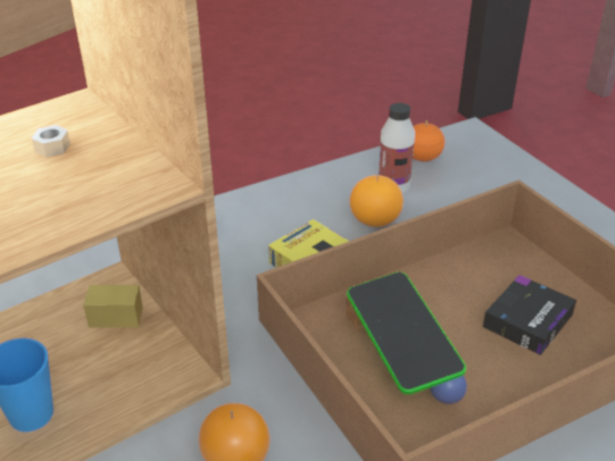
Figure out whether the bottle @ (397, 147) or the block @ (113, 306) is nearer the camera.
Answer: the block
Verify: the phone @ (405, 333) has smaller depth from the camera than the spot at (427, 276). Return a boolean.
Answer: true
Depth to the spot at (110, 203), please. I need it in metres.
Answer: ~0.712 m
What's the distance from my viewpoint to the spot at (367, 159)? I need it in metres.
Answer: ~1.274 m
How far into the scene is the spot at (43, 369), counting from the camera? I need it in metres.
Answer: ~0.790 m
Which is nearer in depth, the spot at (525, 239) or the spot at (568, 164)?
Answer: the spot at (525, 239)
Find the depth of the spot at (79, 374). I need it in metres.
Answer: ~0.894 m
